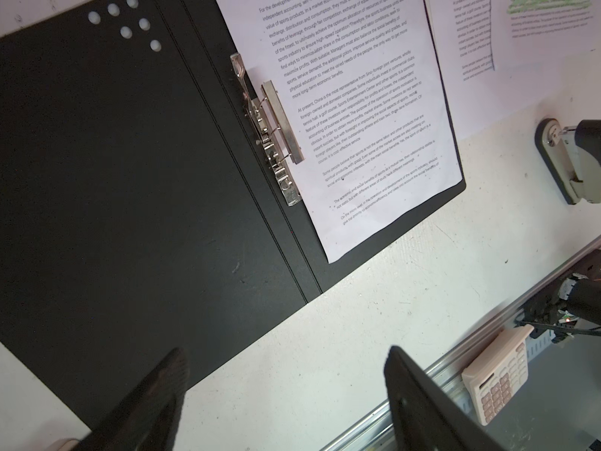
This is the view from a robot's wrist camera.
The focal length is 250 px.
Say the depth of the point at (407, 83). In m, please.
~0.290m
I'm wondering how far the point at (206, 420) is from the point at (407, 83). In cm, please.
~41.1cm
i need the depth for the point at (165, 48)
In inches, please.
~7.7in
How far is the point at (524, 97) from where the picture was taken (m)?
~0.364m
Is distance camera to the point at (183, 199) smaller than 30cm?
yes
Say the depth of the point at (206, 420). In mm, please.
~270mm
